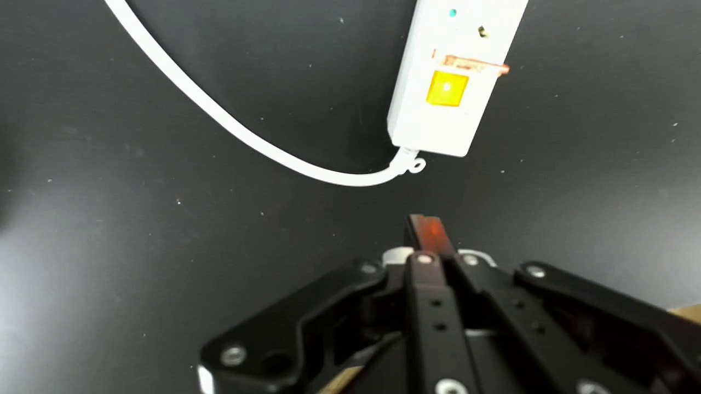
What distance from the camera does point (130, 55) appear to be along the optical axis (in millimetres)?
255

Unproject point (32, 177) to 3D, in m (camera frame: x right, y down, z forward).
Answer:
(-0.242, -0.016, 0.304)

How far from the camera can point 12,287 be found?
1.211 ft

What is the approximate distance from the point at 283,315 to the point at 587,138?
0.280m

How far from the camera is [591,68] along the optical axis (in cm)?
26.5

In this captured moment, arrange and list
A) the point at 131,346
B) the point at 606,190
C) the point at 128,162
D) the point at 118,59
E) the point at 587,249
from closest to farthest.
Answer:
the point at 118,59
the point at 128,162
the point at 606,190
the point at 587,249
the point at 131,346

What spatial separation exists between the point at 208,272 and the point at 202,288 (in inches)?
0.90

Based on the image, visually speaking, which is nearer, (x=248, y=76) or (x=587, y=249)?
(x=248, y=76)

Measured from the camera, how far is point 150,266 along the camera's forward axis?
35.7cm

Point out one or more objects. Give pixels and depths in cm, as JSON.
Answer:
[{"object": "square switch", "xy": [448, 88], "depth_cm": 22.9}]

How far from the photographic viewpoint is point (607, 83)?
0.270 metres

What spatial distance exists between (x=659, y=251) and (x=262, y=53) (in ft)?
1.215

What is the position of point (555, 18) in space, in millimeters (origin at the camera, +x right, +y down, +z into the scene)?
(124, -111, 247)

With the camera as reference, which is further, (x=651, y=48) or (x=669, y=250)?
(x=669, y=250)

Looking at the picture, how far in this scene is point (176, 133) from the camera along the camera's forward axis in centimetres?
28.5

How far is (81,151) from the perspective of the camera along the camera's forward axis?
293 mm

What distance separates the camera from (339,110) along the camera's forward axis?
277mm

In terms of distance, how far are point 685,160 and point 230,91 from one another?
1.112 feet
